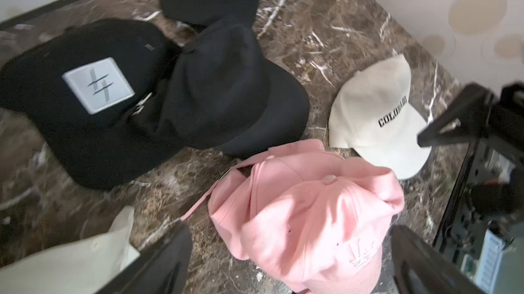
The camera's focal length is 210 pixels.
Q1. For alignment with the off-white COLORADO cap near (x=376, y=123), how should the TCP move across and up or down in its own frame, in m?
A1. right 0.161 m and down 0.092 m

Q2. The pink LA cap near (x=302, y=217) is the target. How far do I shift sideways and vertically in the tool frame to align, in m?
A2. right 0.013 m and down 0.086 m

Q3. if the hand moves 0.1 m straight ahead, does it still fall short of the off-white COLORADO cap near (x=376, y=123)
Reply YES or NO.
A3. YES

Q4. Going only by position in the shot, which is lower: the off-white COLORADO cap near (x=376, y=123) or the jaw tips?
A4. the jaw tips

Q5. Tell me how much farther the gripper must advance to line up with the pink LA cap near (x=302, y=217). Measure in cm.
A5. 7.7 cm

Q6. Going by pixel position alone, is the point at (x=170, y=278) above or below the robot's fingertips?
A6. below

